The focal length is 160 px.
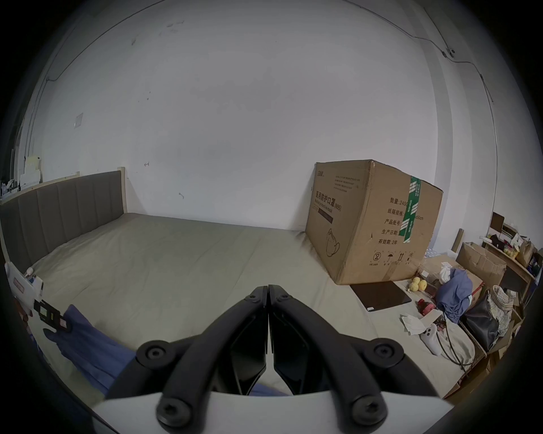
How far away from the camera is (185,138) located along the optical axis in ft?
3.035

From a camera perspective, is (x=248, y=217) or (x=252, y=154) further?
(x=248, y=217)

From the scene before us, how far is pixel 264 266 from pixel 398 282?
67.9cm

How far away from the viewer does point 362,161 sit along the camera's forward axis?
0.504 meters

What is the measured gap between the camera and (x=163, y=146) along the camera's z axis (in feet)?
3.032

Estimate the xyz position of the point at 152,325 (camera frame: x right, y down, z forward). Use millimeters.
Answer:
(-318, 288, 284)

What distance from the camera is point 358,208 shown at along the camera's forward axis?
52.2 centimetres

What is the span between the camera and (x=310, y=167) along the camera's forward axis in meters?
1.039

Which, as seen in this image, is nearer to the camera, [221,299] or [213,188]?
[221,299]

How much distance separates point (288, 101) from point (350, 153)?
1.863ft

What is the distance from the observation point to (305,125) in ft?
3.109

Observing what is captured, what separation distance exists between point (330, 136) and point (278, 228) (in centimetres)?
75.6

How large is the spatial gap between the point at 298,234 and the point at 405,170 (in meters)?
1.113

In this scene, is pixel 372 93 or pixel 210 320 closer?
pixel 210 320

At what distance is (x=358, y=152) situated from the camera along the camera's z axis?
39.87 inches

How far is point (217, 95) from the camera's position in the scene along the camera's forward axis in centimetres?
84.8

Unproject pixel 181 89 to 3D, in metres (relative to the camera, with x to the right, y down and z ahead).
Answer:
(-0.653, -0.928, 0.803)

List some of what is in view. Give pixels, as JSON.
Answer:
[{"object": "grey headboard", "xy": [58, 211]}]
